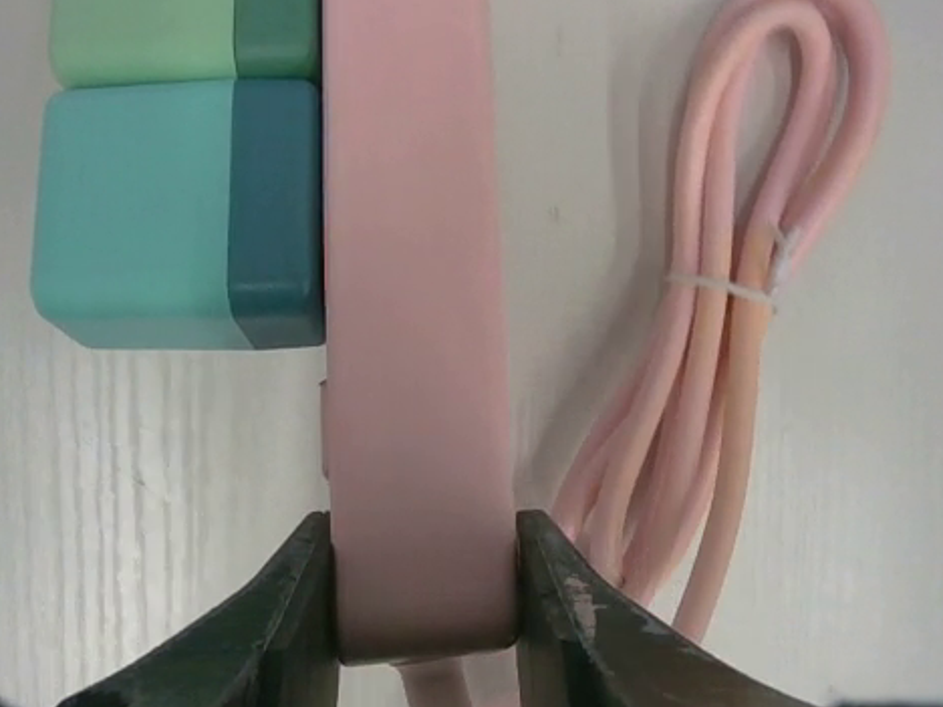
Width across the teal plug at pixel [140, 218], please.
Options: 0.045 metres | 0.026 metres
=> 0.045 metres
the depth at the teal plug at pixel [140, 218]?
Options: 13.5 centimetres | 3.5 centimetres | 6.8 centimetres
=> 13.5 centimetres
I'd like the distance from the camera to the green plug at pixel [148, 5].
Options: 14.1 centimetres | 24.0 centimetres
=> 14.1 centimetres
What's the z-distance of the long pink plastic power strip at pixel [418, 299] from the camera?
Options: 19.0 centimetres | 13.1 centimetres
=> 13.1 centimetres
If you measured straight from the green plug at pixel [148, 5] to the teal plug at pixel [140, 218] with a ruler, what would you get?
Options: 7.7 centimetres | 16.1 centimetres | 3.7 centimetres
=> 3.7 centimetres
